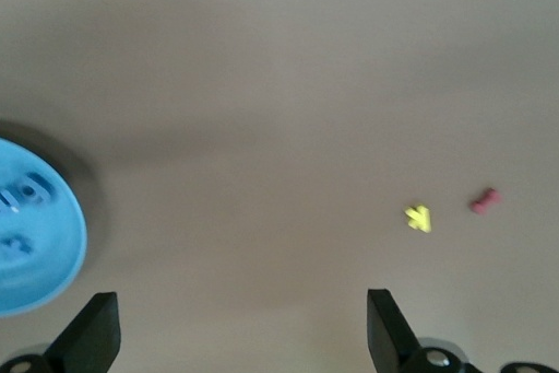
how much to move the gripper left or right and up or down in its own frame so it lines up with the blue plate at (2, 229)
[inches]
To center the blue plate at (2, 229) on the tool axis, the gripper moves 9.7 in left and 2.0 in down.
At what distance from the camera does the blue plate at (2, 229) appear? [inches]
The depth at the blue plate at (2, 229) is 16.0 in.
